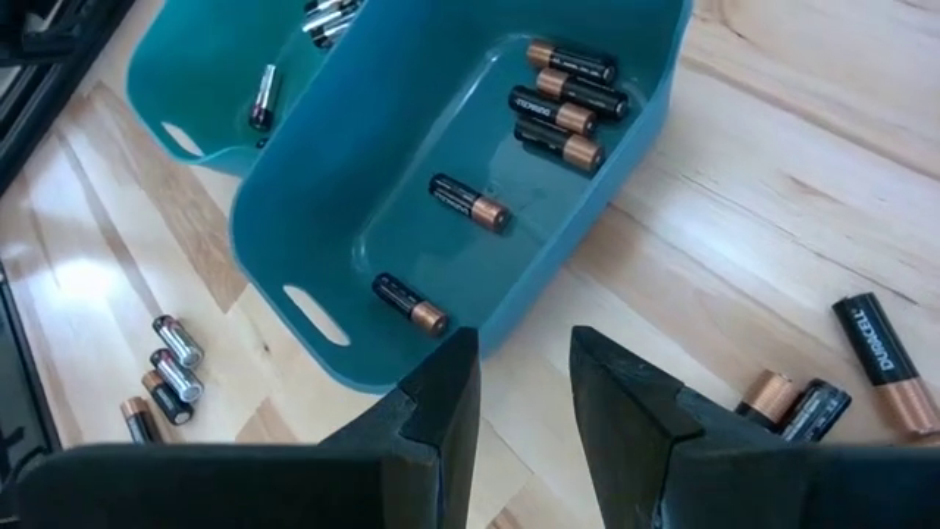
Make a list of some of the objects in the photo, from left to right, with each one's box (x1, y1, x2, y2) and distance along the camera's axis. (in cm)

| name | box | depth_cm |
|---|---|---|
| black and copper battery | [120, 397, 163, 444] | 33.5 |
| teal plastic bin | [126, 0, 325, 176] | 34.0 |
| black and copper battery | [141, 370, 194, 426] | 32.0 |
| black and copper battery | [150, 348, 204, 404] | 31.9 |
| silver battery | [153, 314, 204, 369] | 33.0 |
| blue plastic bin | [231, 0, 690, 392] | 26.5 |
| black and copper battery | [248, 65, 279, 132] | 35.0 |
| black and copper battery | [372, 273, 449, 337] | 24.5 |
| black and copper battery | [429, 173, 511, 234] | 24.3 |
| black and copper battery | [508, 85, 596, 137] | 25.0 |
| black and copper battery | [514, 118, 604, 173] | 23.1 |
| black and copper battery | [527, 40, 617, 85] | 23.8 |
| black and copper battery | [536, 69, 629, 120] | 23.1 |
| black and copper battery | [734, 370, 799, 432] | 17.8 |
| black and copper battery | [780, 379, 852, 442] | 17.0 |
| black and copper battery | [833, 294, 940, 435] | 16.6 |

